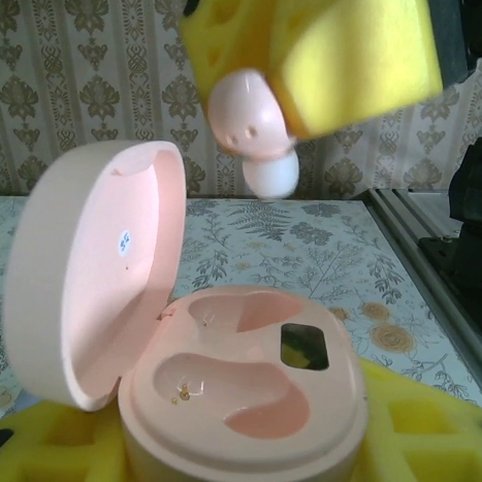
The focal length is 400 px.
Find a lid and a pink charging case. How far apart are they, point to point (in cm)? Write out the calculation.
Lid: pixel (93, 265), depth ≈ 6.5 cm
Pink charging case: pixel (237, 384), depth ≈ 6.7 cm
Difference across the image ≈ 3.1 cm
Depth difference = 6.7 − 6.5 = 0.2 cm
Distance = √(difference across the image² + depth difference²) = √(3.1² + 0.2²) = 3.1 cm
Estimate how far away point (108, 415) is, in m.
0.064
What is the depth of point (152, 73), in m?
0.656
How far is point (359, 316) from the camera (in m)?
0.397
